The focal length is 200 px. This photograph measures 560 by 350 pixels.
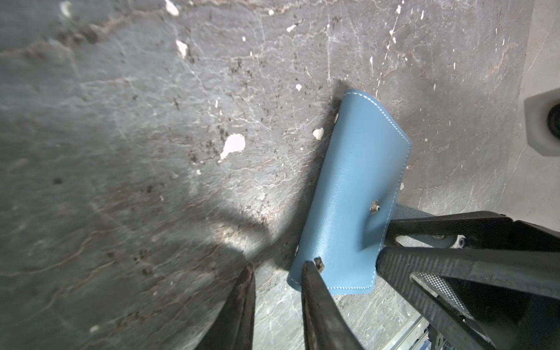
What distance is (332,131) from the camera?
0.393 ft

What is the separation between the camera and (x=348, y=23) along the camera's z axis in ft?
0.38

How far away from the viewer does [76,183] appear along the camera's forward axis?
0.06 meters

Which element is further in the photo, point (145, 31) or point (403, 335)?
point (403, 335)

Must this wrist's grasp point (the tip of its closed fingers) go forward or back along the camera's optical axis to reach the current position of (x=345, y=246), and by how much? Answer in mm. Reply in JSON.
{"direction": "forward", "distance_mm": 18}

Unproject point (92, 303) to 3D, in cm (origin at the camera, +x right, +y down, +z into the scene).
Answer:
(-6.4, 4.4, 6.7)

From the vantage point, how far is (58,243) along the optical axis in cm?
6.1

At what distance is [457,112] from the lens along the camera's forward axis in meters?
0.23

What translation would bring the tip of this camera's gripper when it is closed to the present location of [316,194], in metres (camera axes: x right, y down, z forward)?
(0.021, -0.036, 0.014)

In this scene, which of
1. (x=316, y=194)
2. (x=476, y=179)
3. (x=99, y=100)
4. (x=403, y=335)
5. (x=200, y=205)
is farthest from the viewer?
(x=476, y=179)

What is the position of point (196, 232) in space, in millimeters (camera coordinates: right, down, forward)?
(-35, 26, 83)

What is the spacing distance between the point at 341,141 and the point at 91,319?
0.12 m

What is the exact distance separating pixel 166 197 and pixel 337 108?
101 millimetres

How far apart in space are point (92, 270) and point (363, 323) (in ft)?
0.64

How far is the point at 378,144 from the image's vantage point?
0.12m

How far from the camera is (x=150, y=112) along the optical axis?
0.07 m

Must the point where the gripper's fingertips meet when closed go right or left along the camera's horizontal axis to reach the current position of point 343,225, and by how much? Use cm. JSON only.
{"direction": "right", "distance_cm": 3.7}

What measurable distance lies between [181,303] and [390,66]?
0.18 m

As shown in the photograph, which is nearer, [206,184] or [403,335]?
[206,184]

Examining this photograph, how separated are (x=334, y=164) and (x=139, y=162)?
87 mm

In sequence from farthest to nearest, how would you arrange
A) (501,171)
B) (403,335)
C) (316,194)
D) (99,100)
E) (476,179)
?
(501,171)
(476,179)
(403,335)
(316,194)
(99,100)

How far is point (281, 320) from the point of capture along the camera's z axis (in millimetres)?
115

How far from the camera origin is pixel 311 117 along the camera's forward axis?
110 millimetres

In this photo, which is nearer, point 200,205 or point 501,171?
point 200,205

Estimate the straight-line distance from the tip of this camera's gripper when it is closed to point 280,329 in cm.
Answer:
4.5

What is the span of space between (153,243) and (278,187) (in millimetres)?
58

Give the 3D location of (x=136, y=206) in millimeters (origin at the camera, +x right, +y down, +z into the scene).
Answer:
(-52, 14, 71)
